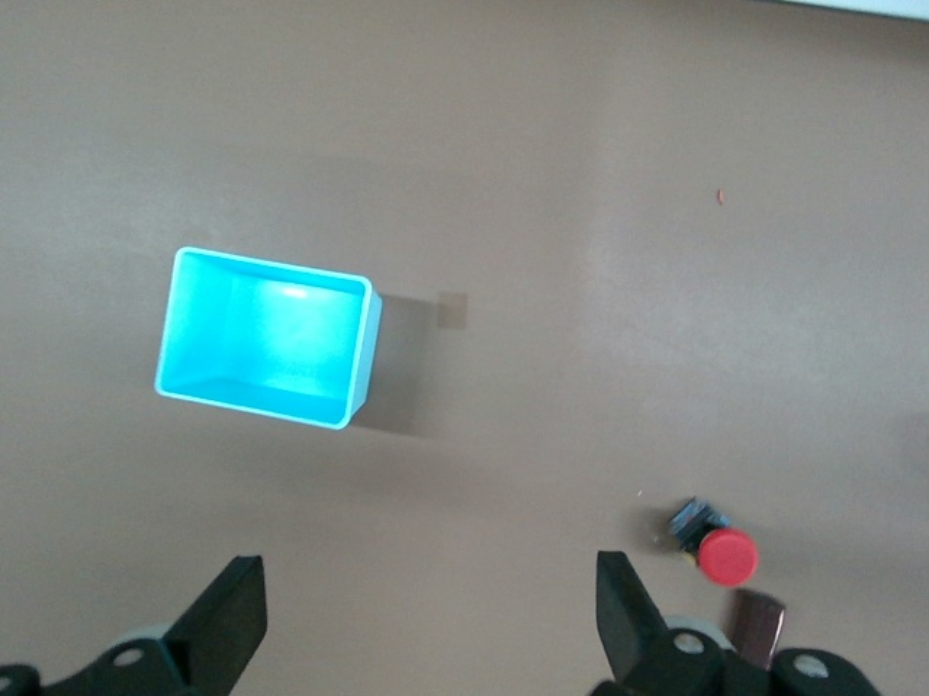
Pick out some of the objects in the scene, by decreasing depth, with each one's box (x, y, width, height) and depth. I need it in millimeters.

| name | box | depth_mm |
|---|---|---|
| blue plastic bin | [155, 248, 227, 181] | 473 |
| bottle with red cap | [669, 497, 90, 90] | 380 |

